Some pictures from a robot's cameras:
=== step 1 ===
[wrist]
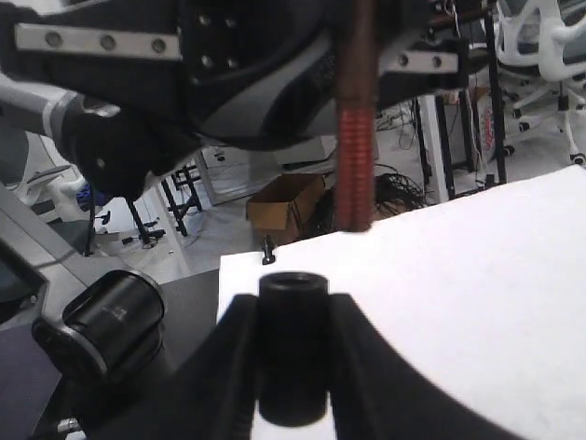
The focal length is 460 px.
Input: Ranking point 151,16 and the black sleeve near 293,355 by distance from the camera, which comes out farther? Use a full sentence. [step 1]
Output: Between point 151,16 and the black sleeve near 293,355, the greater distance from the camera belongs to point 151,16.
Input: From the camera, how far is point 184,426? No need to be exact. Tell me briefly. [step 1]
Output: The picture puts point 184,426 at a depth of 6 cm.
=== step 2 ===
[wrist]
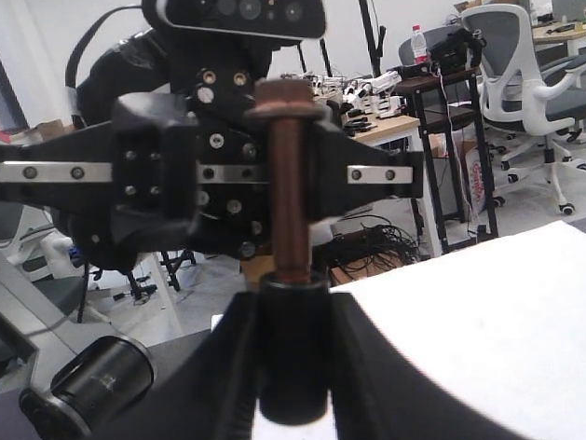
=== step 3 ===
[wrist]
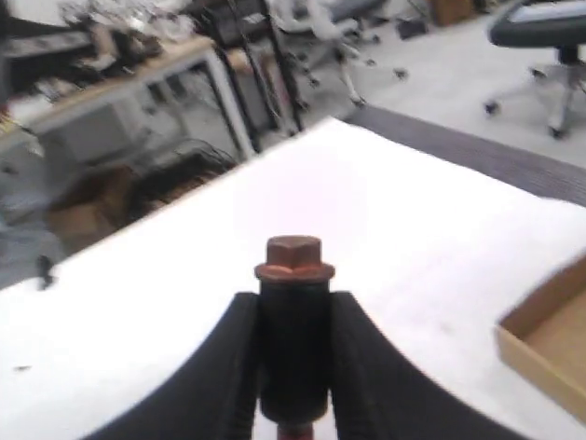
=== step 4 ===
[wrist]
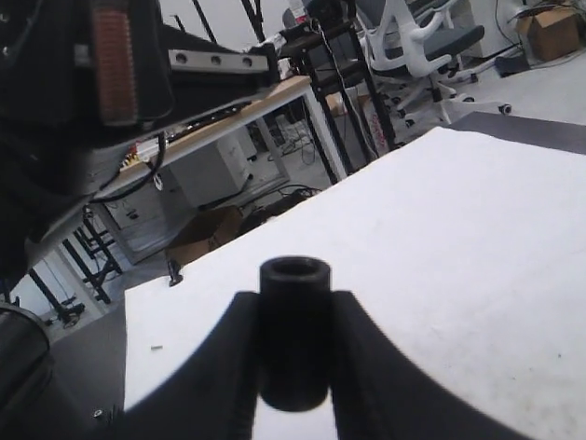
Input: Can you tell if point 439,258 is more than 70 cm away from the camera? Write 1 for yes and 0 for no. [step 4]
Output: 0
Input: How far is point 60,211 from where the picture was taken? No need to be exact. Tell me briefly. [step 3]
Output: The z-distance from the camera to point 60,211 is 190 cm.
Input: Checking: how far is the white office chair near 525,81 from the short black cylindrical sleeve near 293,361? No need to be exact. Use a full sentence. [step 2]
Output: The distance separating the white office chair near 525,81 and the short black cylindrical sleeve near 293,361 is roughly 236 cm.
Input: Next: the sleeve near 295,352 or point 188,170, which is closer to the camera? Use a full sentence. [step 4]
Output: Looking at the sleeve near 295,352 and point 188,170, what sits nearer the lens is the sleeve near 295,352.
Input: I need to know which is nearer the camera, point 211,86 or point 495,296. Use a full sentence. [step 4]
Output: Of point 211,86 and point 495,296, the lower depth value goes to point 211,86.
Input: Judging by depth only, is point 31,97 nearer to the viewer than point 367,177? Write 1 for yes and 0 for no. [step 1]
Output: 0
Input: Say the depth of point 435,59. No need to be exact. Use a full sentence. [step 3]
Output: Seen from the camera, point 435,59 lies at a depth of 259 cm.
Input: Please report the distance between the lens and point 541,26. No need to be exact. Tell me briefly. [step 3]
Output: The camera is separated from point 541,26 by 152 cm.
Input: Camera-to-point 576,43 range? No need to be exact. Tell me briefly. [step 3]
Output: The camera is separated from point 576,43 by 147 cm.
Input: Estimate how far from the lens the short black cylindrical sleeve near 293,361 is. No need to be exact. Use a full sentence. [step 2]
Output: The distance between the lens and the short black cylindrical sleeve near 293,361 is 11 cm.
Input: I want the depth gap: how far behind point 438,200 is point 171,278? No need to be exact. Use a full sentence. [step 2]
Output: The front-to-back separation from point 438,200 back to point 171,278 is 53 cm.
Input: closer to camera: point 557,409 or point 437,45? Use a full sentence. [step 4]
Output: The nearer to the camera, of point 557,409 and point 437,45, is point 557,409.
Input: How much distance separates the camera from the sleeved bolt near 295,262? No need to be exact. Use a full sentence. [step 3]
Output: The range from the camera to the sleeved bolt near 295,262 is 11 cm.
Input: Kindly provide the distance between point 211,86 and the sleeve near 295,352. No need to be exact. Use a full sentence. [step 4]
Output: Between point 211,86 and the sleeve near 295,352, the distance is 14 cm.
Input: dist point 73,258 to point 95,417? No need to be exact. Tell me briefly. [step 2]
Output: The estimated distance from point 95,417 to point 73,258 is 196 cm.
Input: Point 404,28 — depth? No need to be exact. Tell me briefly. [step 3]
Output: Point 404,28 is at a depth of 308 cm.
